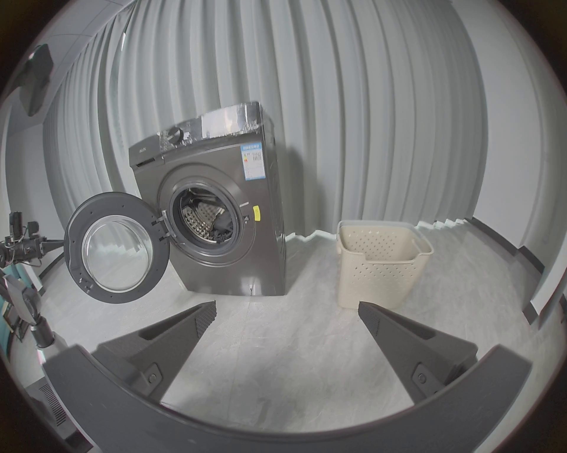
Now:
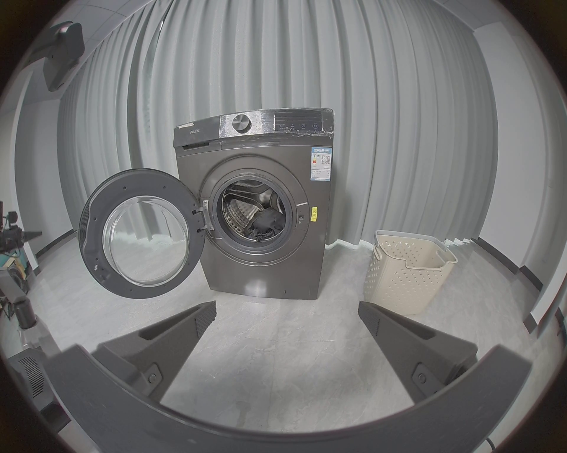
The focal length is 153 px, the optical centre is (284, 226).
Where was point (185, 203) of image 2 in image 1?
[144, 216]
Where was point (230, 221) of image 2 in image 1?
[195, 225]
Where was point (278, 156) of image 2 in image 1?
[212, 161]
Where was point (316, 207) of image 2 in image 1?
[257, 206]
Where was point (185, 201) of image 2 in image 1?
[143, 214]
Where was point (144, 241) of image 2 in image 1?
[132, 251]
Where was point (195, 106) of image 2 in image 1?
[160, 116]
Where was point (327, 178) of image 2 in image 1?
[262, 175]
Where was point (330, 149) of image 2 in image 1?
[262, 144]
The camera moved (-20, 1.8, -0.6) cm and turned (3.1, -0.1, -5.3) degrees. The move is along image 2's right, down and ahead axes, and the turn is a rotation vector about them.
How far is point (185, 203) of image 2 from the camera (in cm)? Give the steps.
Match in image 1: (144, 216)
Lens distortion: too large to triangulate
Estimated depth ≈ 49.2 cm
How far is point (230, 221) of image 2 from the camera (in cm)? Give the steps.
Match in image 1: (195, 225)
Lens distortion: too large to triangulate
Estimated depth ≈ 72.4 cm
